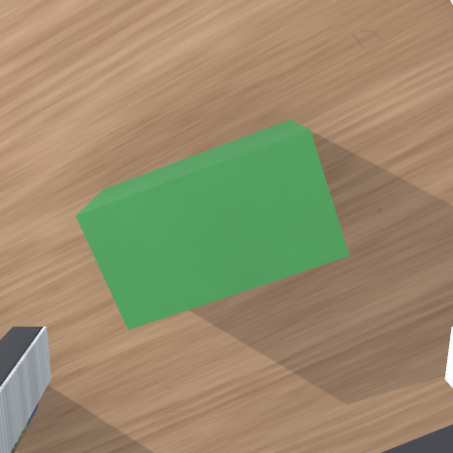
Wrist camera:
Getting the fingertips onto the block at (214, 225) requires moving 0.006m to the left, 0.013m up and 0.067m forward.
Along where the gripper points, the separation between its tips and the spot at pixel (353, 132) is 0.110m.
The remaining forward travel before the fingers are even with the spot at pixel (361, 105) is 0.110m.
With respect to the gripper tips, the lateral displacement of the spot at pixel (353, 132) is 0.053m to the right.
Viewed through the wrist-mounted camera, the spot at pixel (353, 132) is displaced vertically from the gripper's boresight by 0.043m up.
